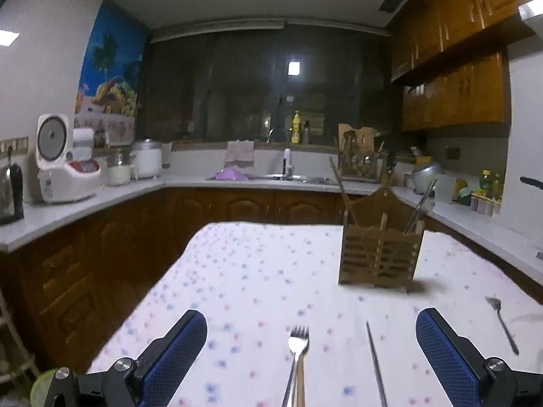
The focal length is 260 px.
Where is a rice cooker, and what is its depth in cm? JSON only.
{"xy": [147, 151], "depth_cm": 143.5}
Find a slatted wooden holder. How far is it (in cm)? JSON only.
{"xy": [379, 255], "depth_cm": 44.7}
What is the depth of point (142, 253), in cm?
119.3
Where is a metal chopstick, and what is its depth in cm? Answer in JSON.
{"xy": [377, 371], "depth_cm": 26.6}
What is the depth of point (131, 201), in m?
1.063
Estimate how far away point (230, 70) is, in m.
1.813
